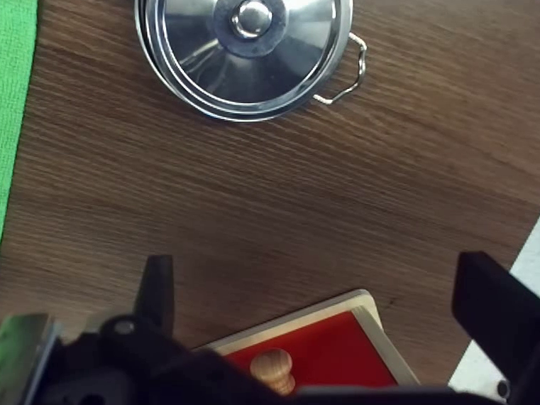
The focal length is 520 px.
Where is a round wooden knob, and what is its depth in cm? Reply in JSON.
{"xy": [271, 365], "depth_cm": 28.3}
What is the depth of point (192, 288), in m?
0.335
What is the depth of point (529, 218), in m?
0.337
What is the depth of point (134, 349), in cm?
10.6
